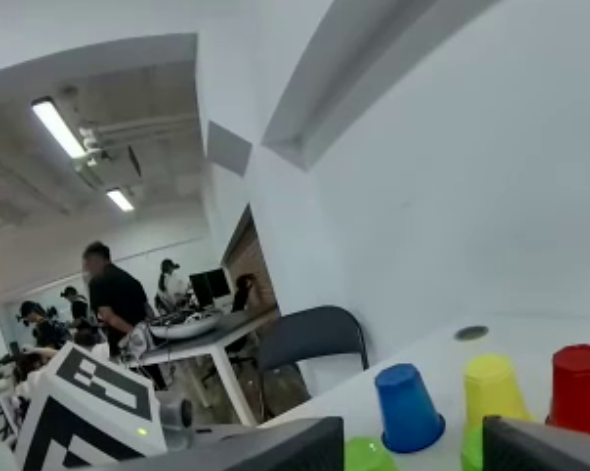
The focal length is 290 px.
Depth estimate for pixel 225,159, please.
1.522 m
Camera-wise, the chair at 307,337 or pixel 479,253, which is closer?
pixel 479,253
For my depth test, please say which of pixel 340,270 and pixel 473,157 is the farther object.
pixel 340,270
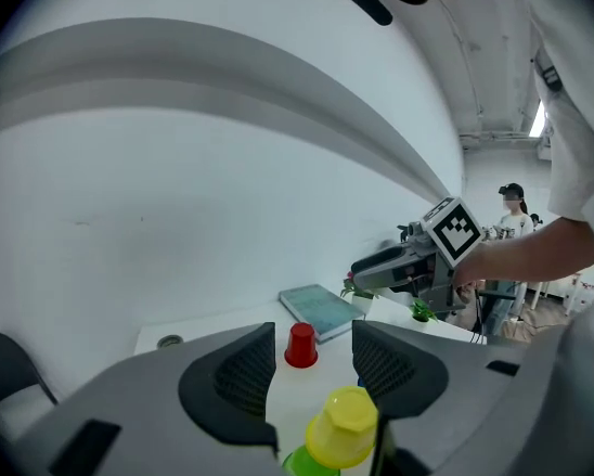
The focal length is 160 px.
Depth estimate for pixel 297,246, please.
0.576 m
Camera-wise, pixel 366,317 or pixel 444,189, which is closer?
pixel 366,317
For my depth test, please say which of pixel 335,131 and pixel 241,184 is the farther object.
pixel 335,131
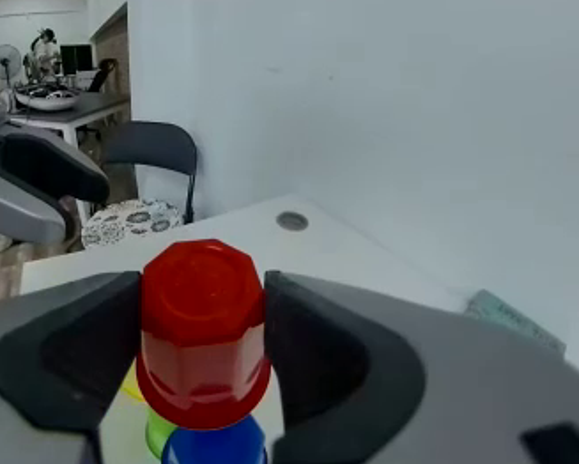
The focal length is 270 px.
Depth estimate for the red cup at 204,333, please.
0.090 m
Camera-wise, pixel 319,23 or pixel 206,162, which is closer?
pixel 319,23
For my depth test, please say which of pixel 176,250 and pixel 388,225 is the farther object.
pixel 388,225
